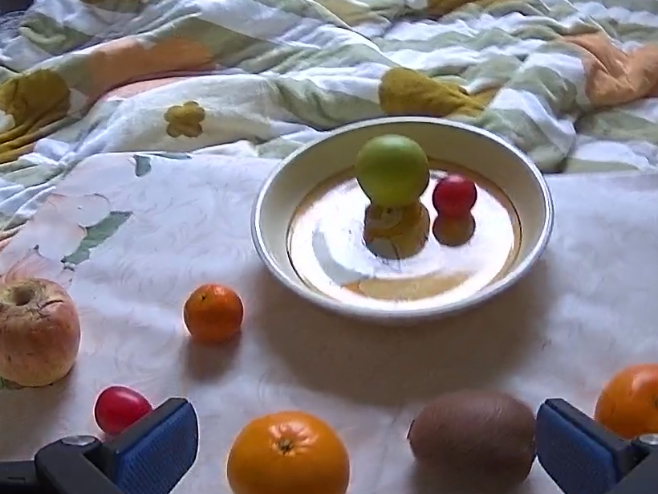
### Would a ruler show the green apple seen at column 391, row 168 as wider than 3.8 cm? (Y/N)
Y

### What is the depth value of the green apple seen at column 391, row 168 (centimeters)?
39.3 cm

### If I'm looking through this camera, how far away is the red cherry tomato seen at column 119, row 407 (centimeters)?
30.5 cm

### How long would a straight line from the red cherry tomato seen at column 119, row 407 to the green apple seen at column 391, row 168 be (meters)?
0.227 m

